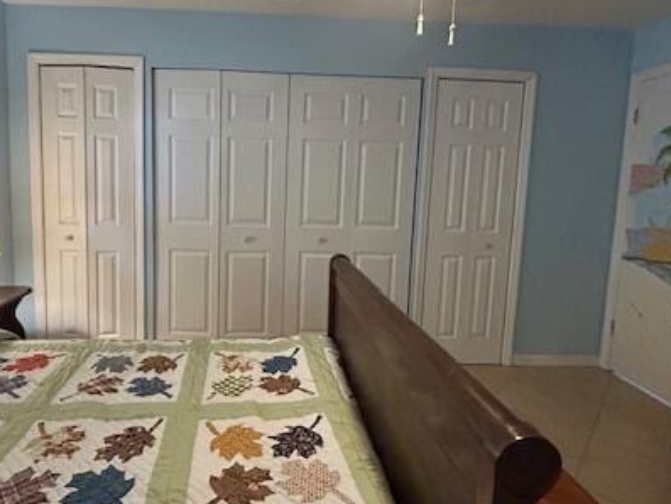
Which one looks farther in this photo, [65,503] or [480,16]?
[480,16]

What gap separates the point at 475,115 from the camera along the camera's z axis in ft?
10.4

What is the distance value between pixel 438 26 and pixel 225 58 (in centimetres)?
145

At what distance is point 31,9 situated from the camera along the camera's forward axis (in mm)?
2558

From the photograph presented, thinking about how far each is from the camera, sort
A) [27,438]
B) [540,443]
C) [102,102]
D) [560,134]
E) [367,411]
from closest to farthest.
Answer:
[540,443], [27,438], [367,411], [102,102], [560,134]

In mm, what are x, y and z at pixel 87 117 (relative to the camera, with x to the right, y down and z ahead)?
(-1672, -899, 2735)

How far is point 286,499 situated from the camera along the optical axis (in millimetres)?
972

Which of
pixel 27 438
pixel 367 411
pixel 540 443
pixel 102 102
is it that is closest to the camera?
pixel 540 443

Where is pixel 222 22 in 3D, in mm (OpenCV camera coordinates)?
(-766, -1525, 2779)

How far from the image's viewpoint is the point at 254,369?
1.56 metres

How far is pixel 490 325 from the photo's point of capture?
343 centimetres

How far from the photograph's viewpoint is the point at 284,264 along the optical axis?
3138 mm

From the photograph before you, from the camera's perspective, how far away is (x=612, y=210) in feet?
11.1

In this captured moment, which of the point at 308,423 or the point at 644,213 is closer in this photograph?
the point at 308,423

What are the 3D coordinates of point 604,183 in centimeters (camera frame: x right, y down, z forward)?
(186, -50, 334)

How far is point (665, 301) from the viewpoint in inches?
121

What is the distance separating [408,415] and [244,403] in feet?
1.71

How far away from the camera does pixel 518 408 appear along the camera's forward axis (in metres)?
2.90

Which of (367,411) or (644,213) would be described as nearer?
(367,411)

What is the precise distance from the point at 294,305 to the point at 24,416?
6.92 feet

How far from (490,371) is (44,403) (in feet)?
9.56

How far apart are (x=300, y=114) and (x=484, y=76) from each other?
4.22 ft

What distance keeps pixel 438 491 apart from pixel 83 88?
9.89 feet
